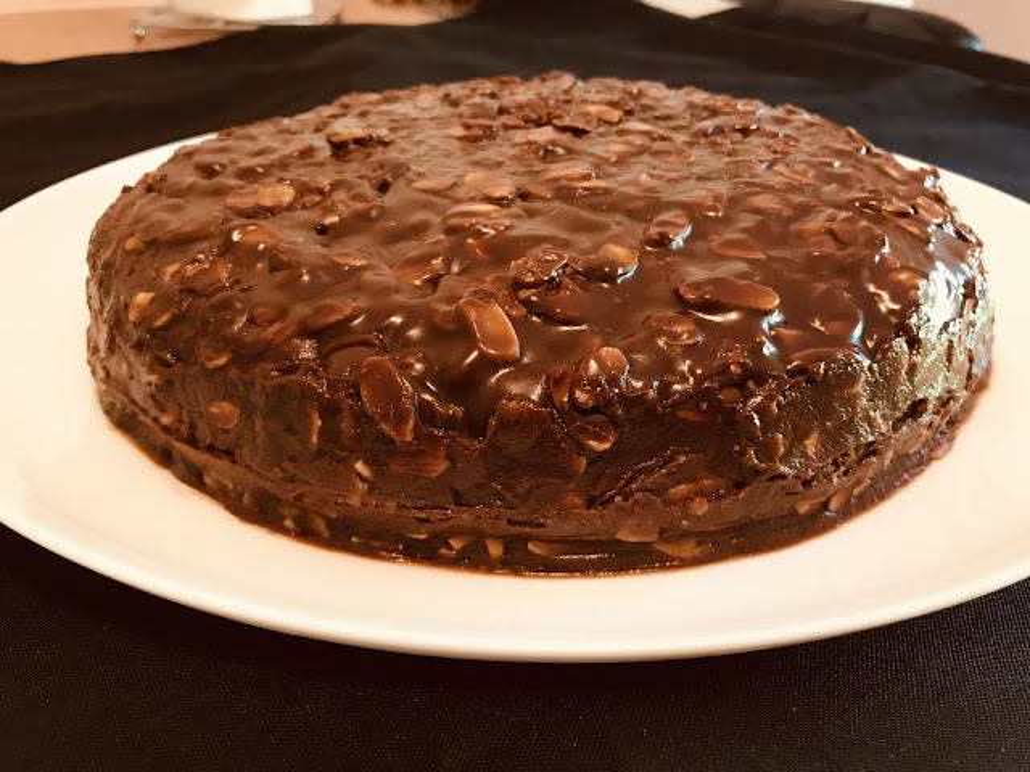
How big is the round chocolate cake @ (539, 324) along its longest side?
225 mm

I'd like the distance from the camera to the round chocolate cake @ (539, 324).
345 mm

